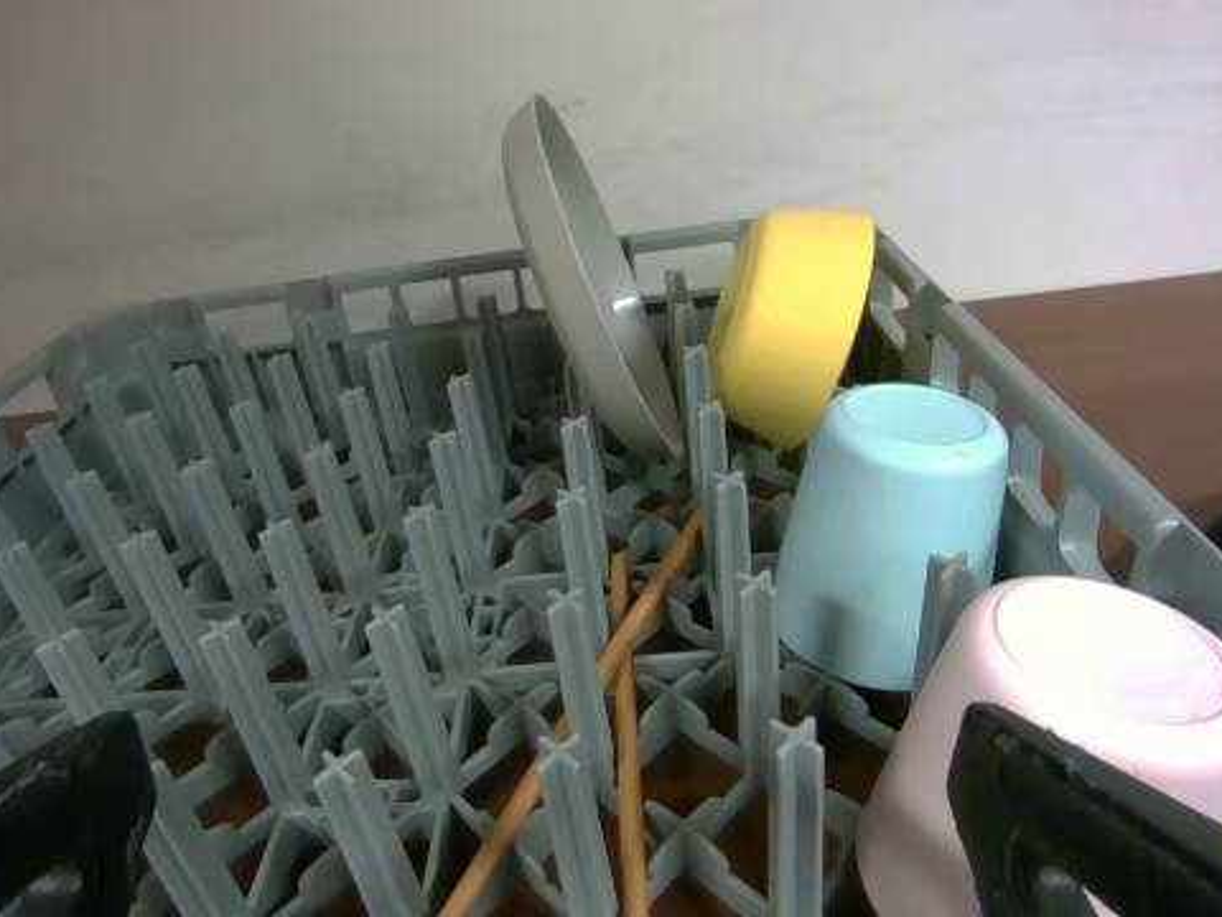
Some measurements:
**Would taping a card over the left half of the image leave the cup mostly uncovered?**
yes

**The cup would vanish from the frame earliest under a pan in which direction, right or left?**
left

